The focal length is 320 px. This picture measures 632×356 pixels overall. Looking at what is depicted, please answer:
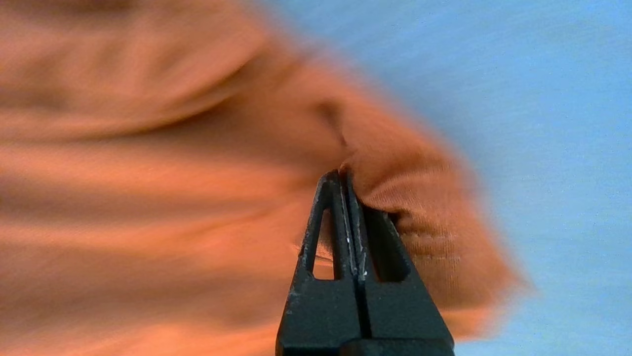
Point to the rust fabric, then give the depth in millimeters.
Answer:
(197, 149), 133 millimeters

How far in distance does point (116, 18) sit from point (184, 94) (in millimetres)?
39

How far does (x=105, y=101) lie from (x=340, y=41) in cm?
9.9

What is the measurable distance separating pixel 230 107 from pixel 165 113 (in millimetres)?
26

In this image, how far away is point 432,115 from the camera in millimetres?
132

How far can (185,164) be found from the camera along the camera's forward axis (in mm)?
134

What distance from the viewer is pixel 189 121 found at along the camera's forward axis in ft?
0.439

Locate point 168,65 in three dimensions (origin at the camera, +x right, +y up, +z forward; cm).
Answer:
(-5.9, 4.5, 12.4)

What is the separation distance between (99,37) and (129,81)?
2.1 cm

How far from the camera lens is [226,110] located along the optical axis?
133 mm

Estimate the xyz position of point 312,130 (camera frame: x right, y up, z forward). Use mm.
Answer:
(-2, 20, 133)

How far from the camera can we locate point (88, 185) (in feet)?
0.462

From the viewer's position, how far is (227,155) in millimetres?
134

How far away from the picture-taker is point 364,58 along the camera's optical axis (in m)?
0.128

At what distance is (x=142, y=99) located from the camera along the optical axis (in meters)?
0.127
